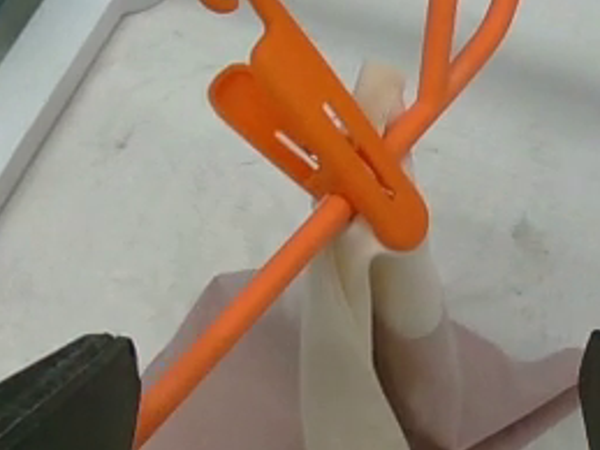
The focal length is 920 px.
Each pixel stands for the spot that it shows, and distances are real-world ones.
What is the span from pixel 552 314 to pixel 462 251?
49mm

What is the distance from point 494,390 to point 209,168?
0.166 m

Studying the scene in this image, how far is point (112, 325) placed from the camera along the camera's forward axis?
0.403m

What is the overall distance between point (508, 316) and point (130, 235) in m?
0.173

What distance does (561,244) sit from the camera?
40.9 centimetres

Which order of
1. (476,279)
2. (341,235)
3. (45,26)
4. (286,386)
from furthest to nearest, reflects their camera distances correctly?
(45,26) → (476,279) → (286,386) → (341,235)

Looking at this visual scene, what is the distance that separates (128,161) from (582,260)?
0.215 m

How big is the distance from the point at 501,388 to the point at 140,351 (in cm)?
15.4

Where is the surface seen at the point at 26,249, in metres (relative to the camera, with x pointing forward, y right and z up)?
(0.419, -0.122, -0.011)

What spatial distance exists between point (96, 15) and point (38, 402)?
1.171ft

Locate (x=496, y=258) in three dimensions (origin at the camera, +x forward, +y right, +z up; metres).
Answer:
(0.408, 0.089, -0.015)

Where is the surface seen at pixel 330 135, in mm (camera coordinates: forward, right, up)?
(195, 7, 19)

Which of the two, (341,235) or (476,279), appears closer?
(341,235)

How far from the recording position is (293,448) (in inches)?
14.19

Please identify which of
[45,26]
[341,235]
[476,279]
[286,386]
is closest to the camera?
[341,235]

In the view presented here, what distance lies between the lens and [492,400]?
367 millimetres

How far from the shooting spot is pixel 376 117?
20.8 centimetres

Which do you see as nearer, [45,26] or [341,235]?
[341,235]

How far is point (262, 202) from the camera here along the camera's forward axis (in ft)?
1.388

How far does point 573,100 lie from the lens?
43.7 centimetres

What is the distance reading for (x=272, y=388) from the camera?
36.7 centimetres

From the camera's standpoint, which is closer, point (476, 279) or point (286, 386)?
point (286, 386)

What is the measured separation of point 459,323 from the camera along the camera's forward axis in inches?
15.35
